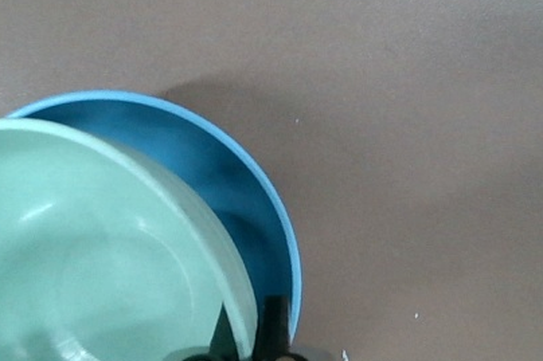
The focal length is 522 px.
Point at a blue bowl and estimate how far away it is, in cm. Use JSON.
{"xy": [239, 201], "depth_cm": 21.9}
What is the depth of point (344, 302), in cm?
23.2
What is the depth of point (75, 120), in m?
0.205
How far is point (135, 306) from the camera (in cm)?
19.1
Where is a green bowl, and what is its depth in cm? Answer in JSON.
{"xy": [31, 279], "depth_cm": 18.6}
